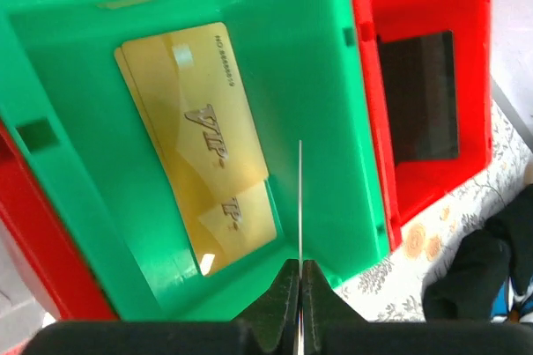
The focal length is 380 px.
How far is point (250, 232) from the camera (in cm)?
21.6
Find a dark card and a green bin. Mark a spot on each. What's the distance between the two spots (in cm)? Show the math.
Dark card: at (418, 97), depth ≈ 24.4 cm
Green bin: at (65, 88), depth ≈ 14.5 cm
Offset across the image ≈ 16.7 cm
Depth offset = 24.4 - 14.5 = 9.9 cm
Total distance = √(offset across the image² + depth offset²) = √(16.7² + 9.9²) = 19.4 cm
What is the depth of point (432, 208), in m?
0.37
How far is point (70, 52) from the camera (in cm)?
14.3
